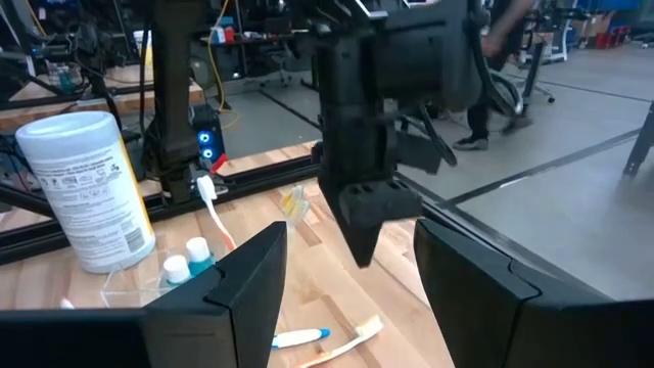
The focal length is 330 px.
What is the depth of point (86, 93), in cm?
142.0
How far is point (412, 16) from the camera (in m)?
0.229
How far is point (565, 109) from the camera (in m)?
3.574
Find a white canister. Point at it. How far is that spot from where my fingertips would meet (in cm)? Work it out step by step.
Where the fingertips would meet: at (357, 236), depth ≈ 10.9 cm
White canister: at (72, 144), depth ≈ 39.6 cm
Ahead = object depth - fingertip depth = 39.6 - 10.9 = 28.7 cm
Right of the fingertips ≈ -31.5 cm
Down from the fingertips ≈ -6.1 cm
Straight-line distance = sqrt(ahead^2 + right^2 + down^2) = sqrt(28.7^2 + (-31.5)^2 + (-6.1)^2) = 43.0 cm
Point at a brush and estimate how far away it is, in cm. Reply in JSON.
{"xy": [371, 327], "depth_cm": 38.6}
